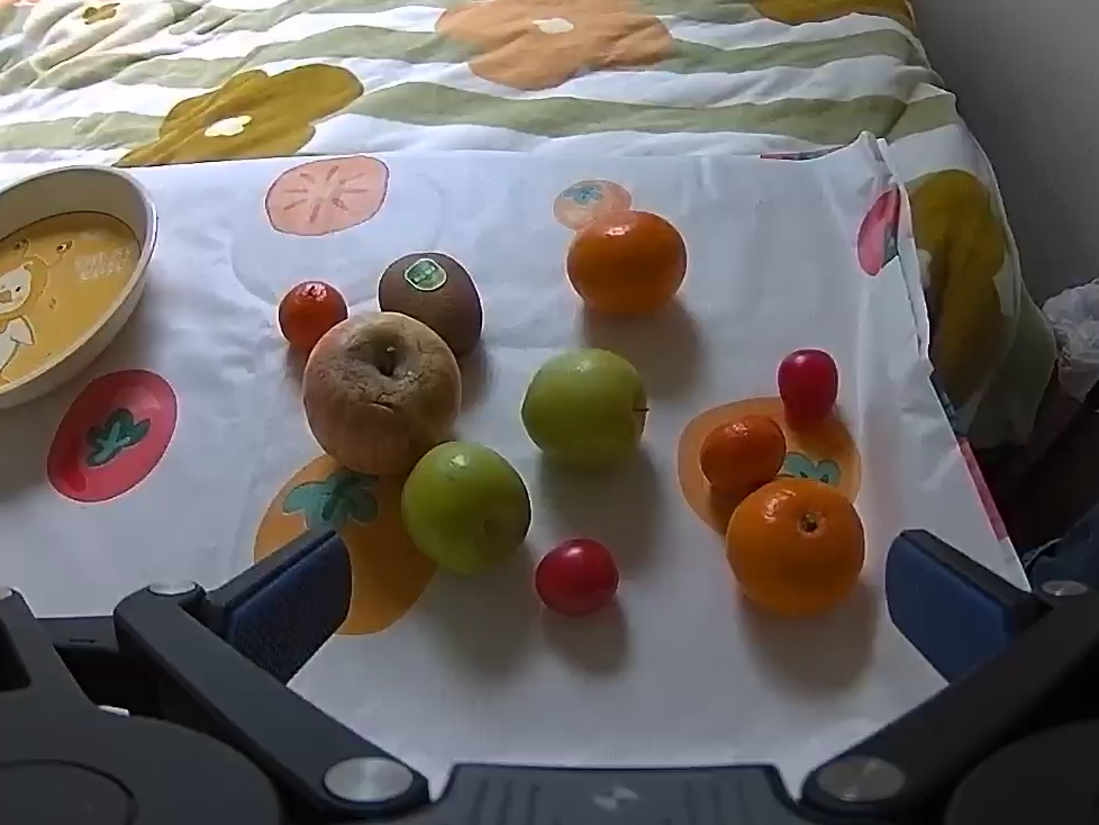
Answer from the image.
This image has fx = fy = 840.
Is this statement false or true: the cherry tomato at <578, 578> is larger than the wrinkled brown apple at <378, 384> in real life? false
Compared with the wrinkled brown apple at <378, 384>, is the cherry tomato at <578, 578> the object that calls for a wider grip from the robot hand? no
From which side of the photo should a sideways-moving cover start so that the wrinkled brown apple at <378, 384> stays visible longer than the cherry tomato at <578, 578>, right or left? right
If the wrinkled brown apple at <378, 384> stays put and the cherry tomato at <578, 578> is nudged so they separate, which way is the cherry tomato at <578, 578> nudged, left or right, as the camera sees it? right
